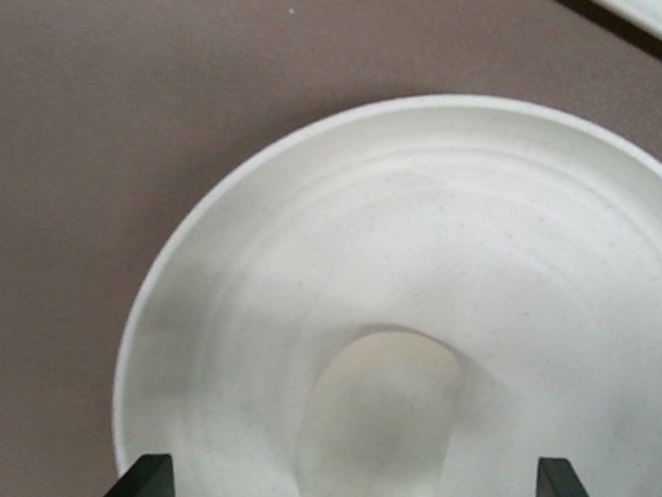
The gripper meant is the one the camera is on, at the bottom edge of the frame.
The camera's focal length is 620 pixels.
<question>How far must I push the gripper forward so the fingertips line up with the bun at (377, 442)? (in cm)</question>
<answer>2.4 centimeters</answer>
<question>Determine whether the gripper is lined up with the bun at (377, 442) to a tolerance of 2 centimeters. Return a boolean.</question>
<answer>true</answer>
